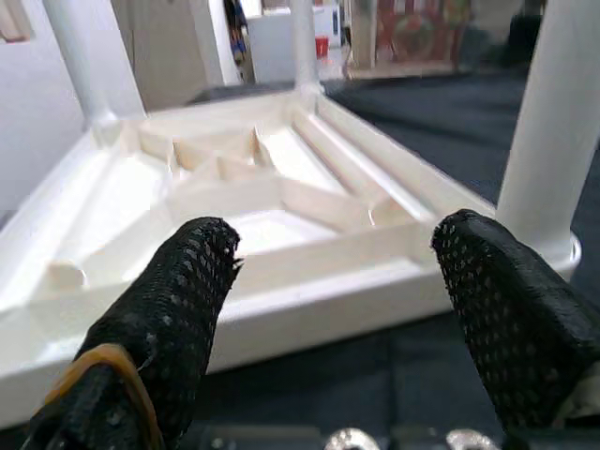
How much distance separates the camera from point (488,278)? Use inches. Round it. around 3 inches
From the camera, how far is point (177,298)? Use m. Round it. around 0.07 metres
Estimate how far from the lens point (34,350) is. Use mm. around 160 millimetres
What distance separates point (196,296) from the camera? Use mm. around 73 millimetres
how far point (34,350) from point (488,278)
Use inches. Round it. around 7 inches
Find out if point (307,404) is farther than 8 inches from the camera no
